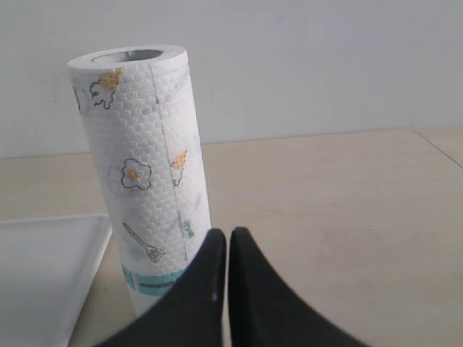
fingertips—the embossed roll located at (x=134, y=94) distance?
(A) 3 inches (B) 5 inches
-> B
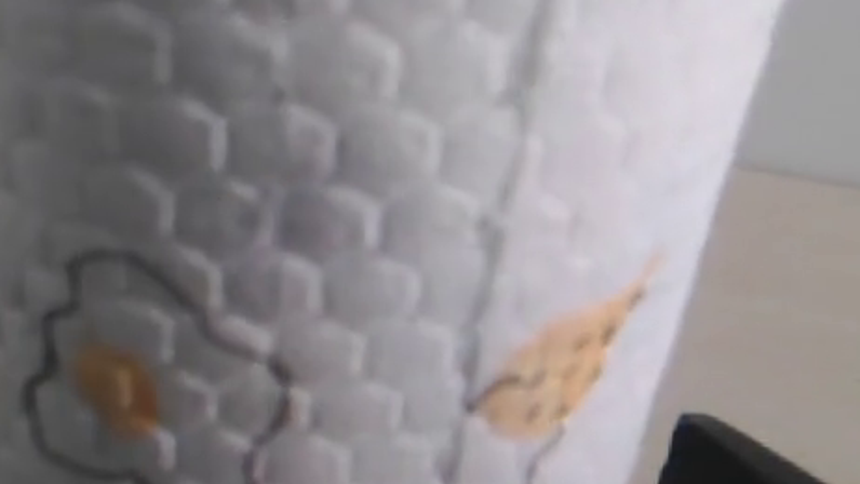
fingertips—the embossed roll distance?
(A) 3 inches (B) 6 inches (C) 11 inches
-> A
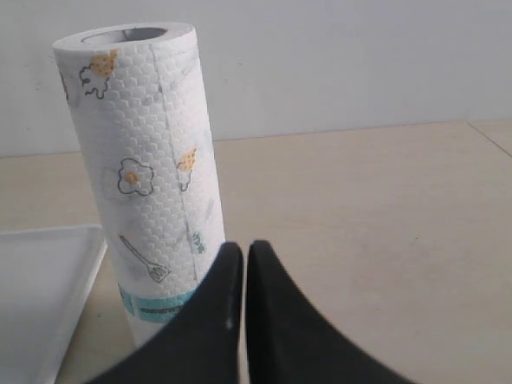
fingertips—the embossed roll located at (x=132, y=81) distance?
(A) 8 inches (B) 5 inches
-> B
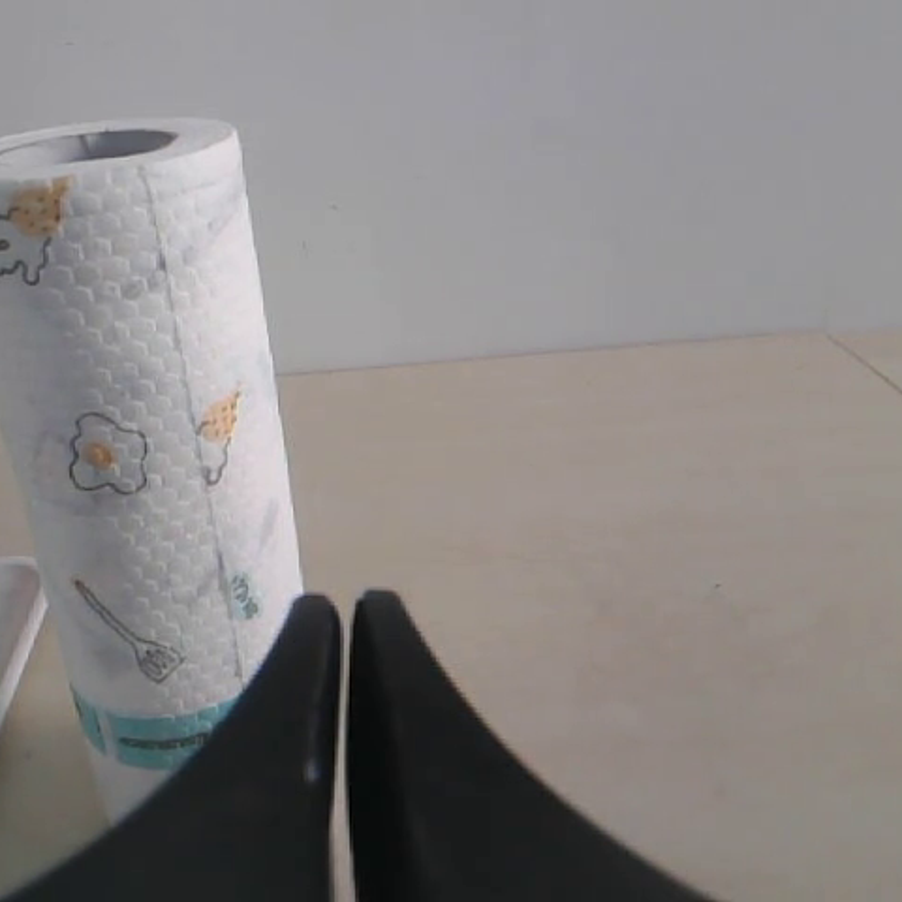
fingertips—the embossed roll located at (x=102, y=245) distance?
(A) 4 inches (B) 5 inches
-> B
